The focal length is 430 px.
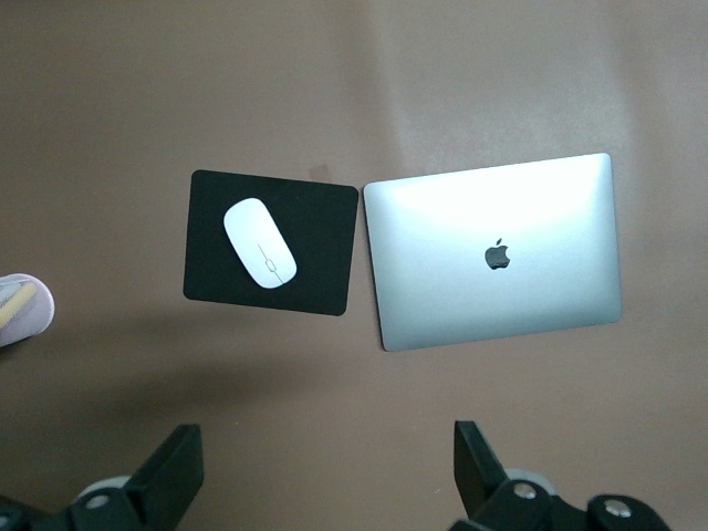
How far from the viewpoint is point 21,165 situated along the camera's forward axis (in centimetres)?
52.2

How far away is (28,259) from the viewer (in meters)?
0.53

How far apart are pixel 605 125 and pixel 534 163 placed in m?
0.10

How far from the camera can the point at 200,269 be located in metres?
0.53

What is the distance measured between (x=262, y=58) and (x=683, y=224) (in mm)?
553

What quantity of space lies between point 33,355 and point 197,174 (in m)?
0.32

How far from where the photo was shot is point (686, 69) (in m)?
0.51

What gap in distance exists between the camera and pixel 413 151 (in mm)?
519

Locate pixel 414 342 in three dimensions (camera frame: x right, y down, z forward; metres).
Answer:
(0.071, 0.090, 0.537)

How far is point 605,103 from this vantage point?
0.51 metres

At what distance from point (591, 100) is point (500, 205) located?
166 millimetres

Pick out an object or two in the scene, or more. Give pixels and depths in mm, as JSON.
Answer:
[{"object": "laptop", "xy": [495, 251], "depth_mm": 525}]

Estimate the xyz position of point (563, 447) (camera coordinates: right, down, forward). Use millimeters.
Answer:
(269, 231, 555)

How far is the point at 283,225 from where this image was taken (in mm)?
527

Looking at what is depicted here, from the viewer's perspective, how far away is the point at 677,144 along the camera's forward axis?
1.695 feet

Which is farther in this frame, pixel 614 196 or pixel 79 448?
pixel 79 448

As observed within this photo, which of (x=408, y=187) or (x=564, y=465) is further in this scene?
(x=564, y=465)
